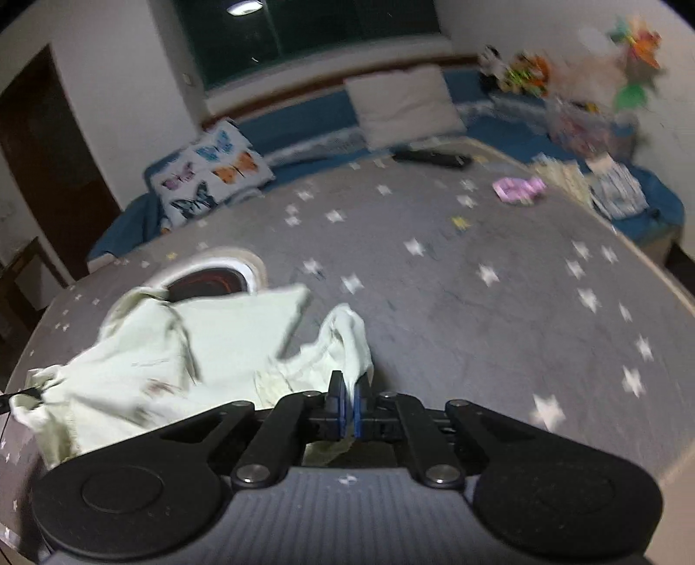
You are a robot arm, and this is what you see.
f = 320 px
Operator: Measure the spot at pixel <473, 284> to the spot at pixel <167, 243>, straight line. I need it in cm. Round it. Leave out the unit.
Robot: 59
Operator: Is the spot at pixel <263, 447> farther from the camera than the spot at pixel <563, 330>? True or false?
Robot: False.
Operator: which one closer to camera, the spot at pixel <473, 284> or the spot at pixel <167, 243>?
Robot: spot at pixel <473, 284>
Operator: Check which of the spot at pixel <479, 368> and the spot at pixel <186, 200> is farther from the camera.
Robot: spot at pixel <186, 200>
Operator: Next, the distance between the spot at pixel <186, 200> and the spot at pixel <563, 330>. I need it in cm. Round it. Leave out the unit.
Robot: 169
